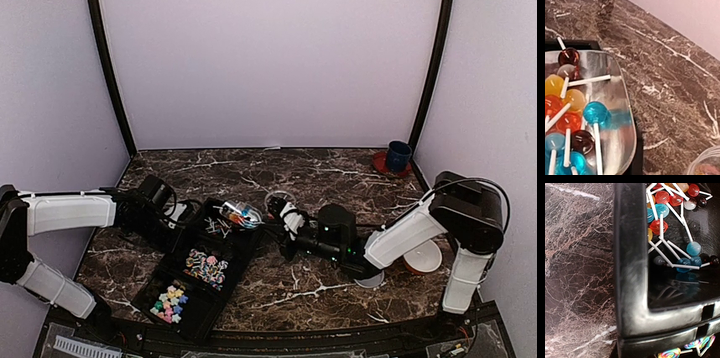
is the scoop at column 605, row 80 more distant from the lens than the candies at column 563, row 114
Yes
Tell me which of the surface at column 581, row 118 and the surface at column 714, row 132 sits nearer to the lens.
The surface at column 581, row 118
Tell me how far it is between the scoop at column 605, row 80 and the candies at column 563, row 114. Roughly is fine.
0.04 m
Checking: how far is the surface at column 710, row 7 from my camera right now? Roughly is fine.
0.57 m
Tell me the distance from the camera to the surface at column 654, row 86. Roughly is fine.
0.40 m
